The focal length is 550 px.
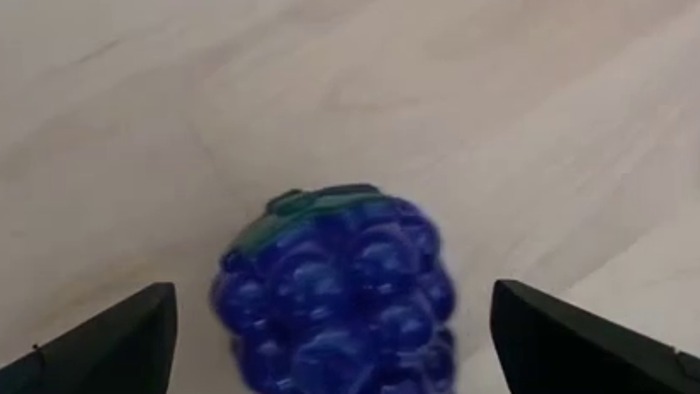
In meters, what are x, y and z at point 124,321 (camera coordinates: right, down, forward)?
(-0.035, 0.019, 0.081)

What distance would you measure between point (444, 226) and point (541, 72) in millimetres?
52

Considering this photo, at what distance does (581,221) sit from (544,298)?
0.202 feet

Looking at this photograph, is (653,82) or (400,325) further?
(653,82)

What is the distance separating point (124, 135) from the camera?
133 mm

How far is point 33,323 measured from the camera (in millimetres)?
122

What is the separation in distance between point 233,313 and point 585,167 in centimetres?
10.6

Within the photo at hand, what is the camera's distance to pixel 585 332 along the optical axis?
0.084 meters

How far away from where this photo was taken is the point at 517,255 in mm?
148

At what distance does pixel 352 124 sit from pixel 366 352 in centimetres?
6.8

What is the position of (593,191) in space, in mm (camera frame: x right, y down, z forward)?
(64, -1, 155)

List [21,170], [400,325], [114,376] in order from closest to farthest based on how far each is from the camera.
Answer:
[114,376] < [400,325] < [21,170]

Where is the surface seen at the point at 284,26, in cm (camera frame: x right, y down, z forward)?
(-1.8, -4.5, 14.6)

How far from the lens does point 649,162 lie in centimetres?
16.0

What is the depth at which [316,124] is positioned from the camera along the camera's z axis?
0.143 metres

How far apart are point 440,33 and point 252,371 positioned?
4.09 inches

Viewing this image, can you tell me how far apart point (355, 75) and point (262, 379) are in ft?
0.276

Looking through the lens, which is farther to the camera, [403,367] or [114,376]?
[403,367]

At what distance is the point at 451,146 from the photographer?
15.0 centimetres

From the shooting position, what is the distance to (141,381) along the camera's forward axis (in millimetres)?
81

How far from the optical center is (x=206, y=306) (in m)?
0.131

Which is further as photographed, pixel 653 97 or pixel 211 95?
pixel 653 97

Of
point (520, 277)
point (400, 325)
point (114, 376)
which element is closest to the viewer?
point (114, 376)
